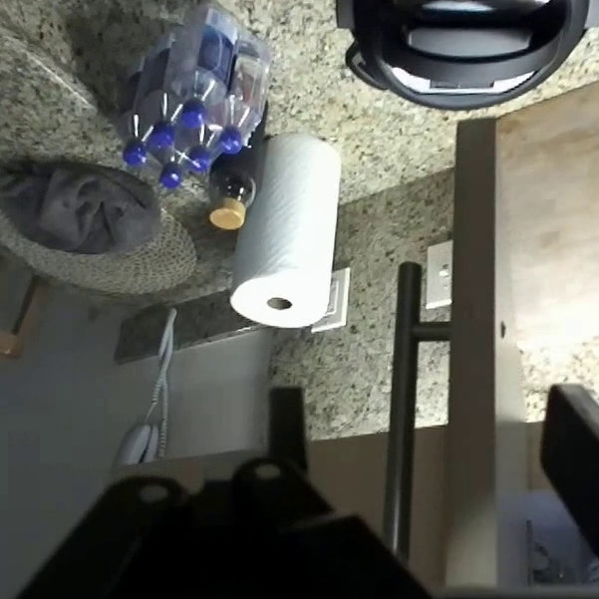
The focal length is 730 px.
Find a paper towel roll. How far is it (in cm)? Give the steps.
Location: (283, 257)
Edges: (276, 326), (296, 134)
Apparent span = √((296 - 276)² + (326 - 134)²) = 193 px
True span ≈ 30.3 cm
Distance from the camera = focal length × true span / apparent span = 730 × 30.3 / 193 = 114.6 cm
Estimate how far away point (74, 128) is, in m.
1.019
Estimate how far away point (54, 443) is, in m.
1.739
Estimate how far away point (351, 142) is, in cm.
113.8
